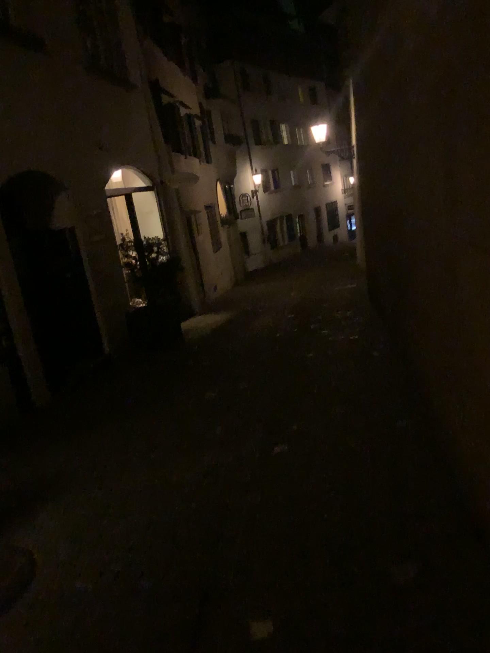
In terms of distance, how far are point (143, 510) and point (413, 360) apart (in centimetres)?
239

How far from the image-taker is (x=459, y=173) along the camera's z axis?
2.11m

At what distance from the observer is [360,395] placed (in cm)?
439

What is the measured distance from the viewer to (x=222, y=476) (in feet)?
11.0

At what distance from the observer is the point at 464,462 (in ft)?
8.21

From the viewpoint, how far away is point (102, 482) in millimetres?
3477

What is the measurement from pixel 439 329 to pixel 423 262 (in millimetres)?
398

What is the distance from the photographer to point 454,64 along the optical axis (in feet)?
6.44

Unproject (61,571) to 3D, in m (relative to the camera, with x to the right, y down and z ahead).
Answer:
(-0.88, 1.21, 2.61)

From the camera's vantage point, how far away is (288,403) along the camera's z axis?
4.53m

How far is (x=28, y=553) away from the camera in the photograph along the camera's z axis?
2799mm

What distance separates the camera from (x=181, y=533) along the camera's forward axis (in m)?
2.79

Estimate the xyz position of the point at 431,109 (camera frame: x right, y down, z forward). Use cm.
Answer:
(85, -95, 245)

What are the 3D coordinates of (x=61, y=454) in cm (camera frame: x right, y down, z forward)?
(-135, 100, 401)
